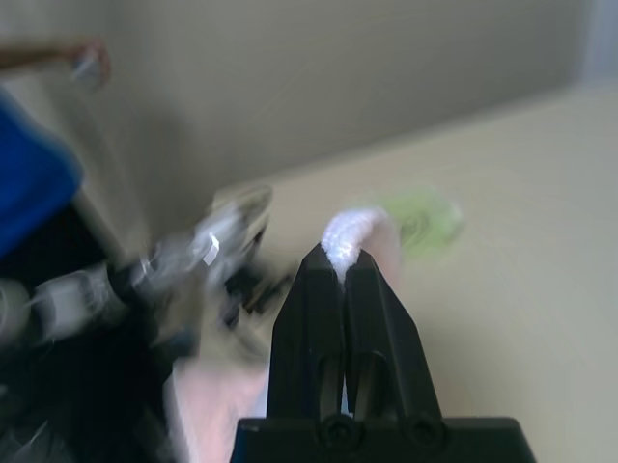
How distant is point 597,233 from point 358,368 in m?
0.485

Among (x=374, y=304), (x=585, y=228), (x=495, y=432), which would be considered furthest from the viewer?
(x=585, y=228)

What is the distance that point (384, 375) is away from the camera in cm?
8.2

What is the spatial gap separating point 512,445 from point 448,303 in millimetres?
406

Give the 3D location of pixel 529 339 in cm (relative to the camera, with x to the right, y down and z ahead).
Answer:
(22.6, 10.8, 37.7)

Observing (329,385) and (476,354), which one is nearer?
(329,385)

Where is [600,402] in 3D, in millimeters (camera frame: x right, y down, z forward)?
(250, 145, 318)

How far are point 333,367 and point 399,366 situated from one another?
1.4cm

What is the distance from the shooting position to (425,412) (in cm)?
7.0

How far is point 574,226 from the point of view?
45.8 centimetres

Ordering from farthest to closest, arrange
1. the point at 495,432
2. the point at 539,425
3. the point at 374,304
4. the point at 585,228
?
the point at 585,228 > the point at 539,425 > the point at 374,304 > the point at 495,432

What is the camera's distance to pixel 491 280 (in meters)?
0.444

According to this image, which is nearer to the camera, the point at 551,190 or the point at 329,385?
the point at 329,385

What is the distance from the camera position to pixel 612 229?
17.20 inches

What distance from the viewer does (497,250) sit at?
18.53 inches

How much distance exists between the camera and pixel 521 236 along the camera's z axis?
18.64 inches

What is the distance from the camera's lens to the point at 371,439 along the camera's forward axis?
62mm

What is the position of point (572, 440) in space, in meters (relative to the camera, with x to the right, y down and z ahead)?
(0.218, 0.171, 0.306)

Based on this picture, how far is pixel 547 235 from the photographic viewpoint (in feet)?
1.512

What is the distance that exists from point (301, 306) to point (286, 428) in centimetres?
3.8

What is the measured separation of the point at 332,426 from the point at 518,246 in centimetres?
47.8

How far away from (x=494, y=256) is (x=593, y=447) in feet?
0.718

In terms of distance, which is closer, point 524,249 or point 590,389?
point 590,389
